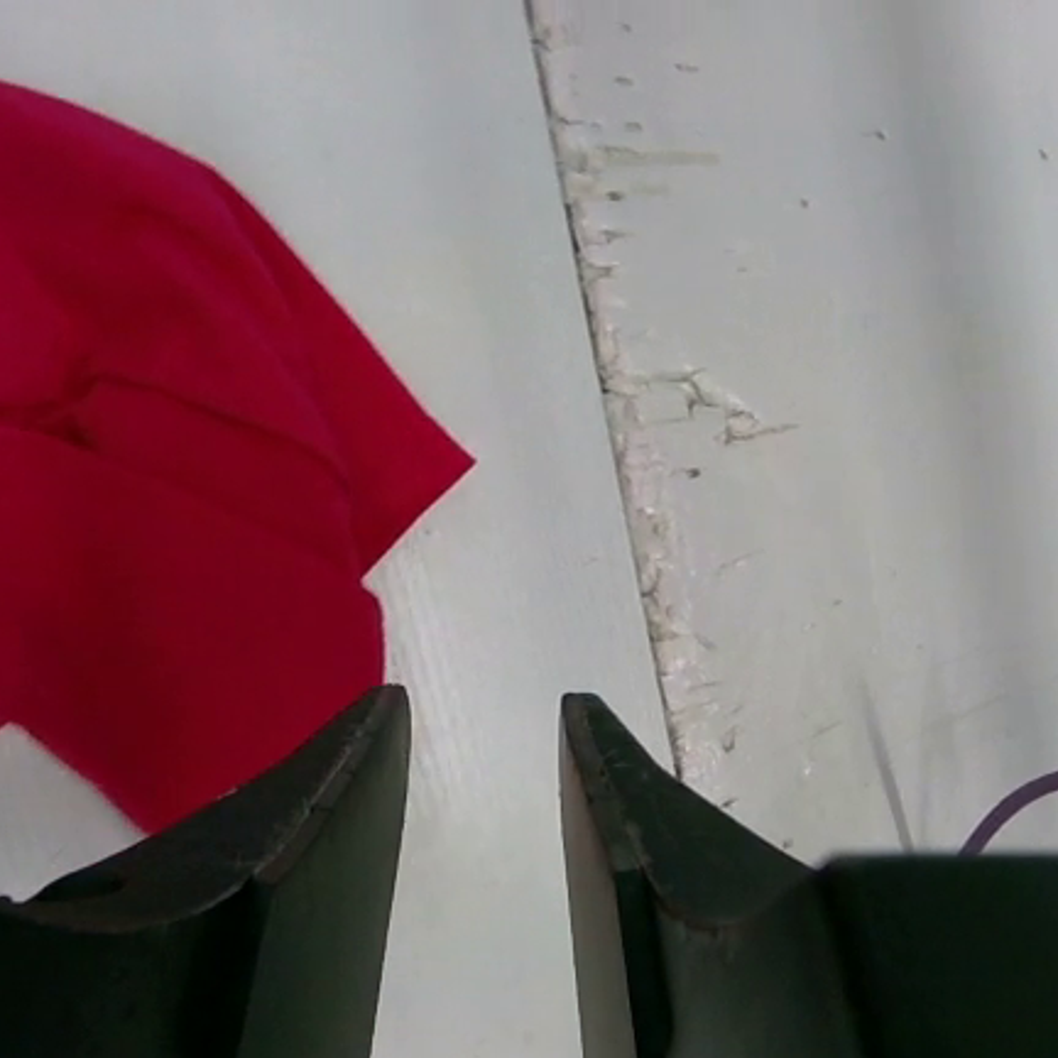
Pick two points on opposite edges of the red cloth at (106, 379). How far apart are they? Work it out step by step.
True size ~ 20.2 cm
Endpoints: (106, 121), (106, 792)
Size in the image = 792 - 121 = 671 px
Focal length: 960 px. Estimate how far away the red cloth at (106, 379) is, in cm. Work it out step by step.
Distance = focal length * true size / size in the image = 960 * 20.2 / 671 = 28.9 cm
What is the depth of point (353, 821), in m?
0.114
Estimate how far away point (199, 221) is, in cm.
29.7
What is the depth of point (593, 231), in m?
0.363
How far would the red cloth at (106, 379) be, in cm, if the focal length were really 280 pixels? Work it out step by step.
Distance = focal length * true size / size in the image = 280 * 20.2 / 671 = 8.4 cm
